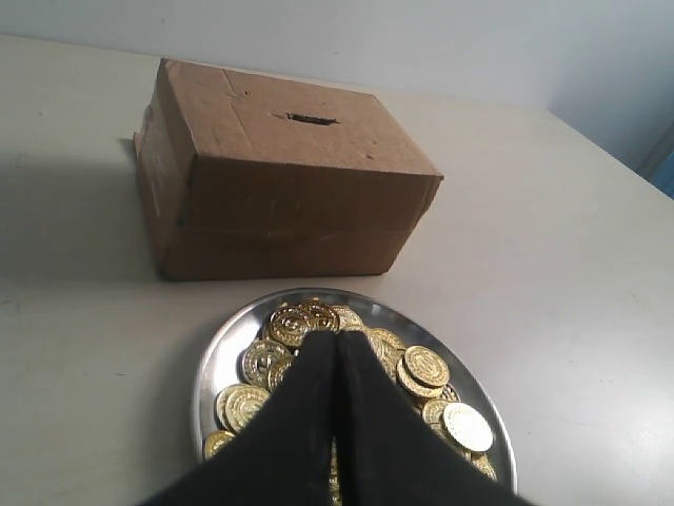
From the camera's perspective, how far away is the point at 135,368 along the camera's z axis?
0.303 meters

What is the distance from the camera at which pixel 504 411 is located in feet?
1.245

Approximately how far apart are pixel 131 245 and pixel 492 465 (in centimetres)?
28.6

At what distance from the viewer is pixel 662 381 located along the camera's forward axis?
47.7cm

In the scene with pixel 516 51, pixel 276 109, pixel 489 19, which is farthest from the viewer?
pixel 516 51

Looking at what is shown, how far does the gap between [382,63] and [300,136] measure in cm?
50.6

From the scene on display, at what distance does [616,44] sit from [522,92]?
226 millimetres

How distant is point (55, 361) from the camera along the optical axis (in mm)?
290

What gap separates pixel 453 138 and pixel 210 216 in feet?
1.764

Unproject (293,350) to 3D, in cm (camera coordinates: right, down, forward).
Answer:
(-2.8, 7.9, 34.1)

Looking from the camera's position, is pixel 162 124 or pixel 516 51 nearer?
pixel 162 124

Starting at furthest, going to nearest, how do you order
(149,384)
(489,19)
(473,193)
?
(489,19) → (473,193) → (149,384)

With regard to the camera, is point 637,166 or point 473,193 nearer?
point 473,193

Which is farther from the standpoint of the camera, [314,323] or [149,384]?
[314,323]

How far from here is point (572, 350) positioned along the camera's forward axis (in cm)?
46.6

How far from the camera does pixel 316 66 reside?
77.1 centimetres

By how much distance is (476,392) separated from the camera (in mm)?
364

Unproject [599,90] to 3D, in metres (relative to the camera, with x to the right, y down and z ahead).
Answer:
(0.576, -0.304, 1.140)

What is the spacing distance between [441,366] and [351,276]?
0.108m

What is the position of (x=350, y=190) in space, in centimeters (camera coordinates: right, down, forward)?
(1.0, -2.8, 36.7)

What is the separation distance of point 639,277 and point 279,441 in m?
0.669

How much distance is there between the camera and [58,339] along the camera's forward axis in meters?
0.300

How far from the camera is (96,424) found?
0.271 m
